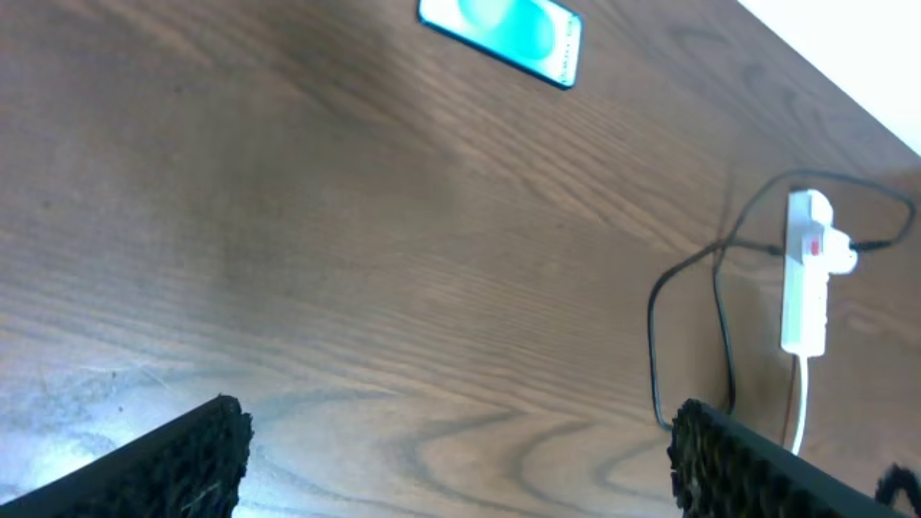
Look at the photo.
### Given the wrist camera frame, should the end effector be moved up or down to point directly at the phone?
up

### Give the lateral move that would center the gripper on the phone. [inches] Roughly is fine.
right by 2 inches

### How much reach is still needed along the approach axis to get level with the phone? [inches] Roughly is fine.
15 inches

